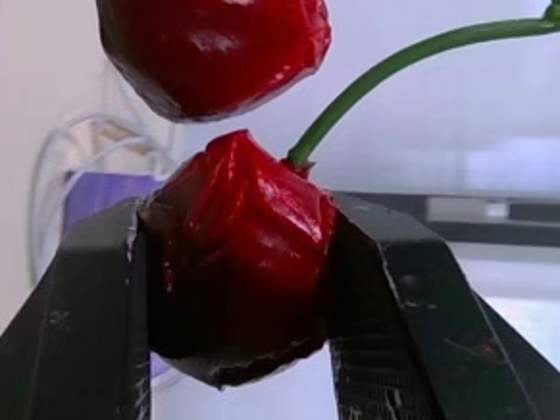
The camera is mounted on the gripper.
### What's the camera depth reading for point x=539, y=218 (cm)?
81.5 cm.

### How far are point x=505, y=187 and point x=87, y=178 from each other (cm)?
52.8 cm.

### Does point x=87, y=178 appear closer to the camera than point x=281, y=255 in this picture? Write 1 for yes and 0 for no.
0

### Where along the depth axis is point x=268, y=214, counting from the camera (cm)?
8.5 cm.

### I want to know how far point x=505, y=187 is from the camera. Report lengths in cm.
83.1 cm.

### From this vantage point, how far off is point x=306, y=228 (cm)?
8.7 cm.

